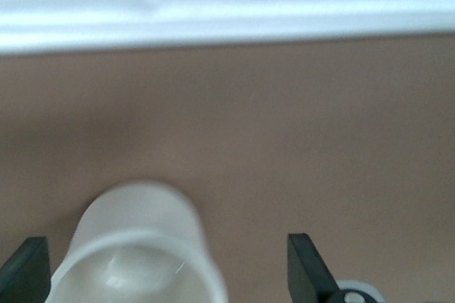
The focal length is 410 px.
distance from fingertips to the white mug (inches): 5.7
